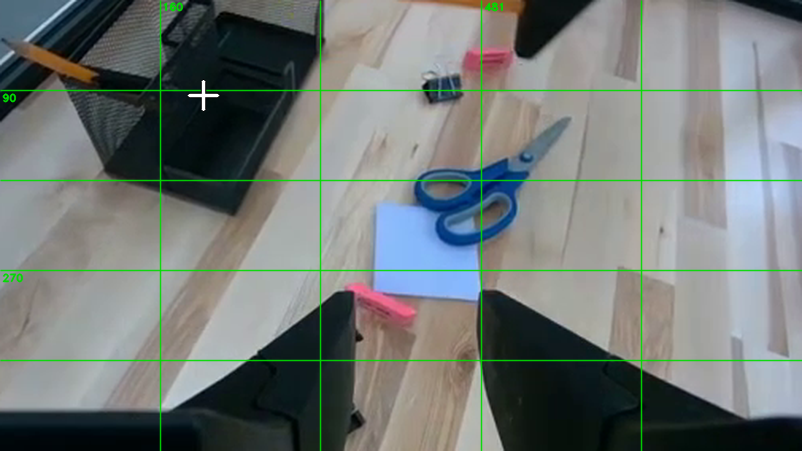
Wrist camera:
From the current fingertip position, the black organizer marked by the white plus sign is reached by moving 14 cm left, 2 cm up and 31 cm forward.
